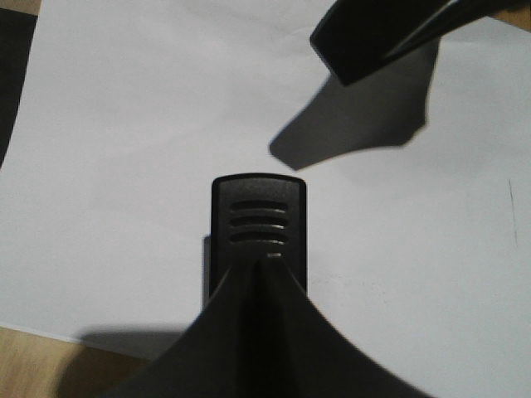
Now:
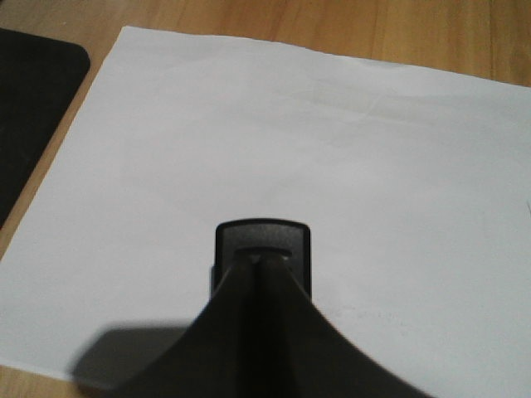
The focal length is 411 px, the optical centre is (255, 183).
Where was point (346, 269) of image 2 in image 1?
[334, 241]
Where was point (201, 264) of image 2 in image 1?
[194, 230]
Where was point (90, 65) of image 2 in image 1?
hidden
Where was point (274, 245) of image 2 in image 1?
[273, 201]
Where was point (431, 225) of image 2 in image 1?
[414, 201]
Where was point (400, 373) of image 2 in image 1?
[382, 336]
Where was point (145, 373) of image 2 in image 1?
on the gripper
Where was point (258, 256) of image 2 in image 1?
on the gripper
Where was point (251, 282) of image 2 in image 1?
on the gripper
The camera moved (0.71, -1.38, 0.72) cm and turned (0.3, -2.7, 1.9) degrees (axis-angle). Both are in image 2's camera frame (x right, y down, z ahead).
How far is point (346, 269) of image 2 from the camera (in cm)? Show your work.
In image 1: (334, 241)
Lens distortion: small
Corrected for the turn = (334, 241) rotated by (-0.3, 2.7, -1.9) degrees = (356, 241)
Shift in y = 241 - 269 = -28 px
Pixels from centre = 241 - 183 = 58 px
Depth = (focal length × move down - pixels from centre × move ahead) / shift = (411 × (-1.38) - 58 × 0.72) / (-28) = (-567.18 - 41.76) / (-28) = -608.94 / (-28) = 21.7 cm
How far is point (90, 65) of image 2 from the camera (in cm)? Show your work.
In image 1: hidden, so can't triangulate
Estimated depth ≈ 27.7 cm
